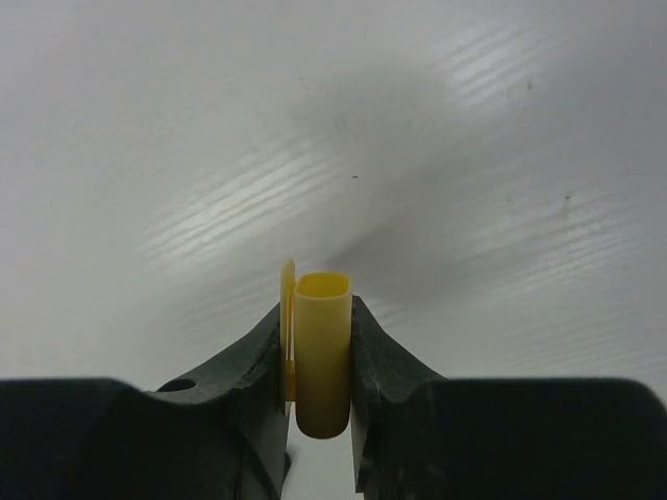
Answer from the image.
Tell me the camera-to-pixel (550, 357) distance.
Around 0.166 m.

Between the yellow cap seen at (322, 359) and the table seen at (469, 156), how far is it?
Around 0.091 m.

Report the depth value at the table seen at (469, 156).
Around 0.147 m.

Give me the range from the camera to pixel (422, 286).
Around 0.165 m.

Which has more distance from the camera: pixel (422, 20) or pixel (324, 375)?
Pixel (422, 20).

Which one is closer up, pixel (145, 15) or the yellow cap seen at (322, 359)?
The yellow cap seen at (322, 359).

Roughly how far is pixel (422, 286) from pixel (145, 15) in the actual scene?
Around 0.145 m.

